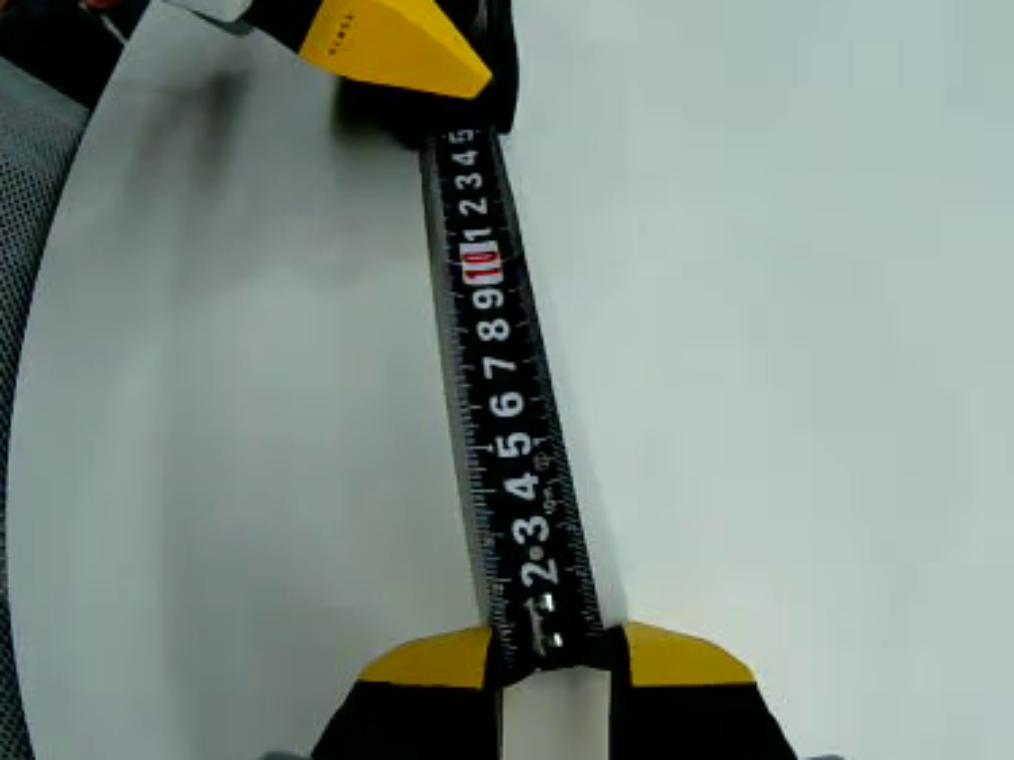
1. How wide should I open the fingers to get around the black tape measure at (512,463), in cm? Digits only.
2.2
